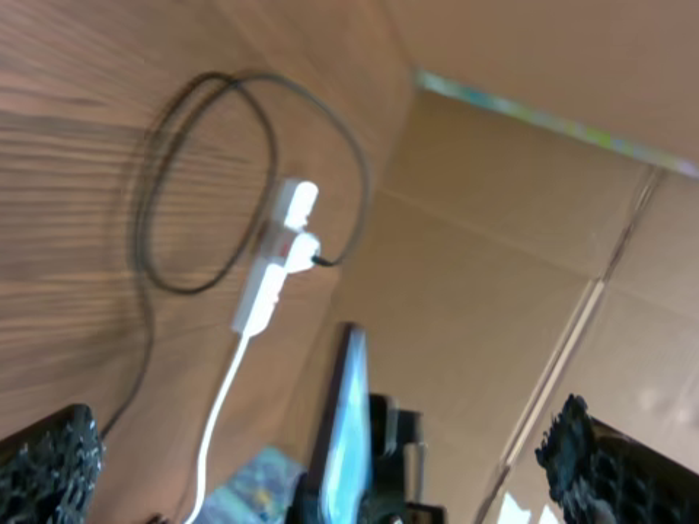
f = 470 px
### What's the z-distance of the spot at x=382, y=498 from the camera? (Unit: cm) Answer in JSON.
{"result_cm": 27.3}

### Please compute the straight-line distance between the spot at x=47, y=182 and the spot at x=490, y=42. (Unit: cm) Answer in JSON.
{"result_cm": 56.3}

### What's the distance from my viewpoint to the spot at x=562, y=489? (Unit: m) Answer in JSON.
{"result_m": 0.097}

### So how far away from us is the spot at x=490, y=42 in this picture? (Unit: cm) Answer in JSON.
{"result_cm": 62.9}

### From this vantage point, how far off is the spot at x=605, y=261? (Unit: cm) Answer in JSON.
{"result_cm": 81.9}

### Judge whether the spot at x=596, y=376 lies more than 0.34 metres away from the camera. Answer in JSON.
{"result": true}

